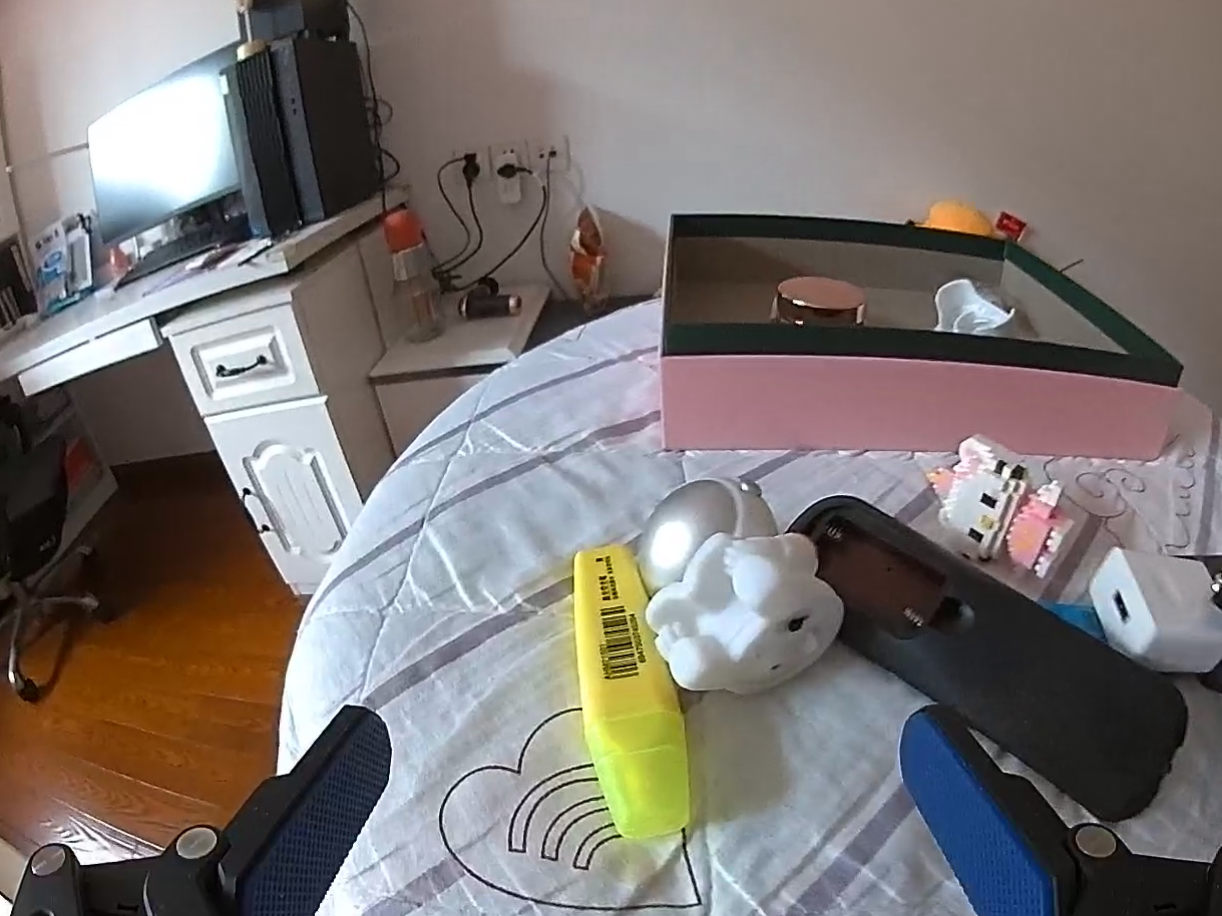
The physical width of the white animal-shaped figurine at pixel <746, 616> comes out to 4.6cm.
